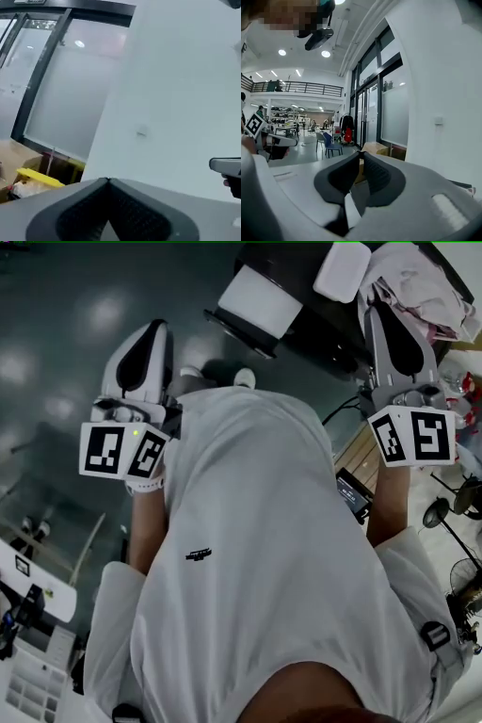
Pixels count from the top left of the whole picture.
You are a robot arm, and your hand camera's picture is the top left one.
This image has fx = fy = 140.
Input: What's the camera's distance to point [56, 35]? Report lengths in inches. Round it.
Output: Roughly 61 in.
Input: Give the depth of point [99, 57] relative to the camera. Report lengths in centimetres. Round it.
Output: Roughly 159 cm.
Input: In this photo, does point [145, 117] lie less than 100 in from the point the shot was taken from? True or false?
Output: True.
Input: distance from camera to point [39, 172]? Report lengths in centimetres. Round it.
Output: Roughly 132 cm.
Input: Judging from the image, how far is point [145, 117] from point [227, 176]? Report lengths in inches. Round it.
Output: Roughly 38 in.
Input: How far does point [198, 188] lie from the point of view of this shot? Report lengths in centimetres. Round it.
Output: Roughly 114 cm.
